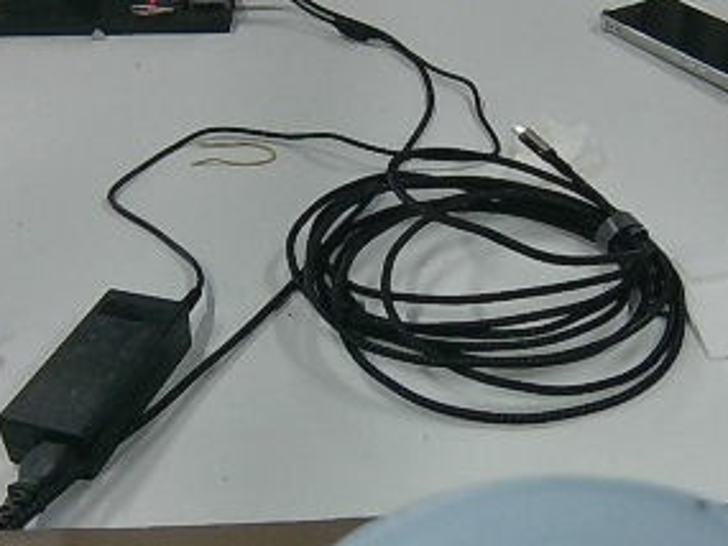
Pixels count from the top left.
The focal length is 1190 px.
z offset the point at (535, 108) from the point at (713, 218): 12.5 centimeters
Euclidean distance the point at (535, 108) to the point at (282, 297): 27.8 centimeters
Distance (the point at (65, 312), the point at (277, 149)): 20.6 centimeters
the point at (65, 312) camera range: 66.7 centimeters
